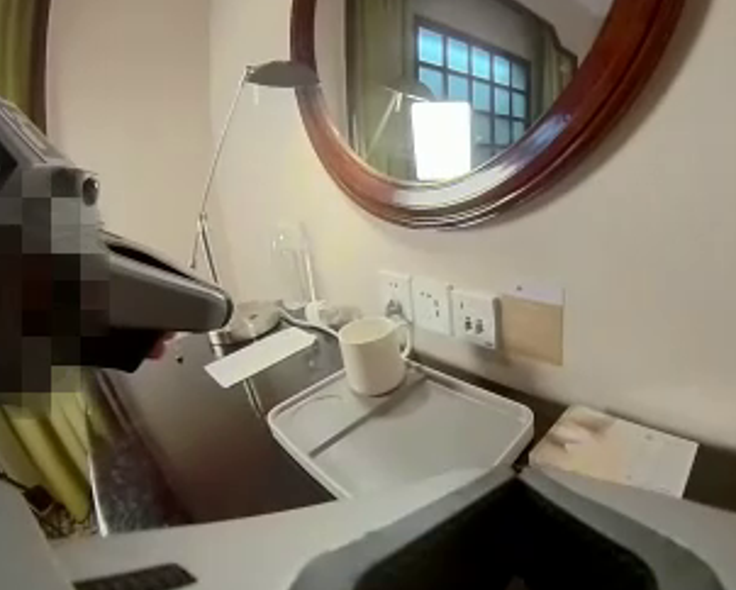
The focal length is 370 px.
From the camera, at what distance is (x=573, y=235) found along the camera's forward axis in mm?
388

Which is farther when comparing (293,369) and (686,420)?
(293,369)

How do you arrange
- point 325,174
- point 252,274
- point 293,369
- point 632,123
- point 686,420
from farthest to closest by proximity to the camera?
point 252,274, point 325,174, point 293,369, point 686,420, point 632,123

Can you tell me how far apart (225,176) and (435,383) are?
1.209 m

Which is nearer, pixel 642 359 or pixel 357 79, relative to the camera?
pixel 642 359

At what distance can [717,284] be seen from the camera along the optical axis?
0.848 feet

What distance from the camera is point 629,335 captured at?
359mm

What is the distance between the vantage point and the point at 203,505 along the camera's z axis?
1.455 ft

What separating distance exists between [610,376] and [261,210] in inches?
41.91

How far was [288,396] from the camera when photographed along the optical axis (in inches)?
25.09

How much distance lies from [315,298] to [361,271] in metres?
0.257

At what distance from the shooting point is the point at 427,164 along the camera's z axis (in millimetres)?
543

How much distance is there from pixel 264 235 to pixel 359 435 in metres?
0.859

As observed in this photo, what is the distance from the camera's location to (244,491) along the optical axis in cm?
45.5

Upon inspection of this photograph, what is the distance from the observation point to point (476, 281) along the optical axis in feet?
1.777

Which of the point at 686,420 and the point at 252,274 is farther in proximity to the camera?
the point at 252,274

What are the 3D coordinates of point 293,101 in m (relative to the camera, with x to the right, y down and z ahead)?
(-0.201, -0.453, 0.864)

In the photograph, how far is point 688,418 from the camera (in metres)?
0.317

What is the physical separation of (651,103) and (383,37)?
0.458 m

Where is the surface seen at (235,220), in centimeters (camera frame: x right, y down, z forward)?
(-50.0, -26.6, 142.5)

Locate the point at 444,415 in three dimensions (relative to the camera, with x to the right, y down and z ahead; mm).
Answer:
(97, 166, 489)

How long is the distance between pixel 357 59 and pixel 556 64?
0.415 meters

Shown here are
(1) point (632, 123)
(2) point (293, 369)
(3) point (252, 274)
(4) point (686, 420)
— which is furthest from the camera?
(3) point (252, 274)
